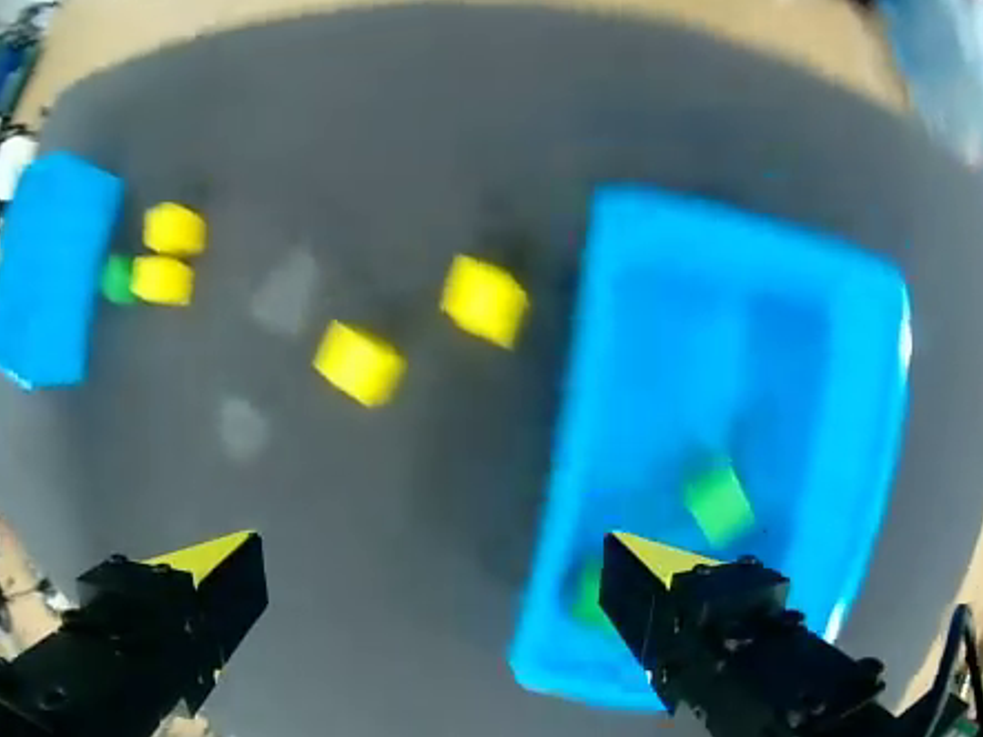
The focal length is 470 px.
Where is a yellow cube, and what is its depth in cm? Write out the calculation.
Position in the image: (482, 300)
Edges: (470, 333), (498, 268)
Span in pixels = √((498 − 470)² + (333 − 268)²) = 71 px
Real span ≈ 3.7 cm
Depth = focal length × real span / span in pixels = 470 × 3.7 / 71 = 24.5 cm
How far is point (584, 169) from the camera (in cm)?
25.2
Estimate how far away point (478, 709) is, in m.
0.269
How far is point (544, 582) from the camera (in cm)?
19.0
